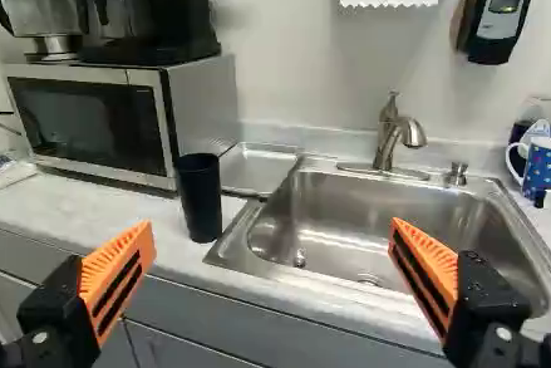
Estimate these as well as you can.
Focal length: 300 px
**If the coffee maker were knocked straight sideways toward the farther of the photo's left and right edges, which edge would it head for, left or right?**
right

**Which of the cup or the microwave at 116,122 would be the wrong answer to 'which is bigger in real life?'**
the cup

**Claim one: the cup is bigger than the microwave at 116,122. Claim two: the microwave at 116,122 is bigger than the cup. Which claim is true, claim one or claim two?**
claim two

